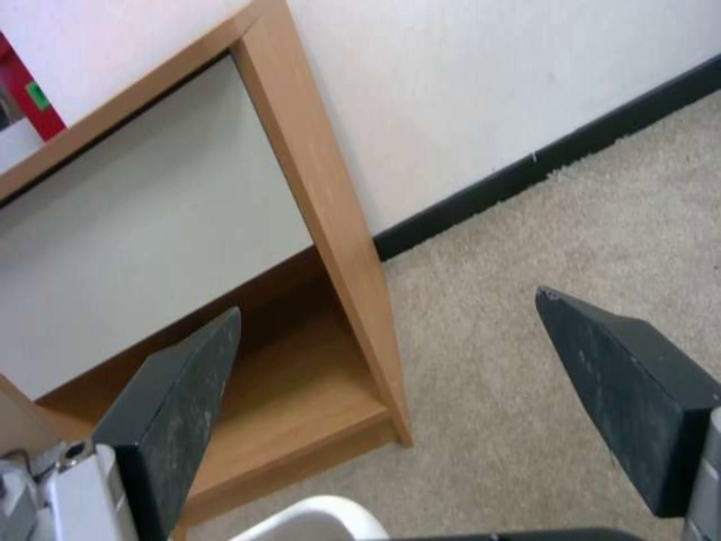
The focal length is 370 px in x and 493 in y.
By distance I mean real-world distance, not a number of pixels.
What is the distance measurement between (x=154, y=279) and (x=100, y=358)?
11.4cm

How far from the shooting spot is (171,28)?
0.601 m

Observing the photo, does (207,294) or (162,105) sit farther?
(207,294)

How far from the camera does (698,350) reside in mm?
450

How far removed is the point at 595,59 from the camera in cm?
69.8

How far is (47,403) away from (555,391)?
64.8 cm

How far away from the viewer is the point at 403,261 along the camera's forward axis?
80.2 centimetres

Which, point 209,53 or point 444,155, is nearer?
point 209,53

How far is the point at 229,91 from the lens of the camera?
0.314 metres

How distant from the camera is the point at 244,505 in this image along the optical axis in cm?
57.8

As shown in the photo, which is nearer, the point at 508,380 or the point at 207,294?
the point at 207,294

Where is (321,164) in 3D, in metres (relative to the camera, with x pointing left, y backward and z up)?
(0.051, -0.481, 0.106)

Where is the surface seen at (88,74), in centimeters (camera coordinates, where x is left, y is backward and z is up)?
(46.3, -61.9, 25.2)

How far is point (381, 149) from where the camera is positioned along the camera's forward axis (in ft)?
2.392

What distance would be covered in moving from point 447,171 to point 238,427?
1.781 ft

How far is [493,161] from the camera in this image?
2.524 ft

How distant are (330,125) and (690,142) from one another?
662 mm
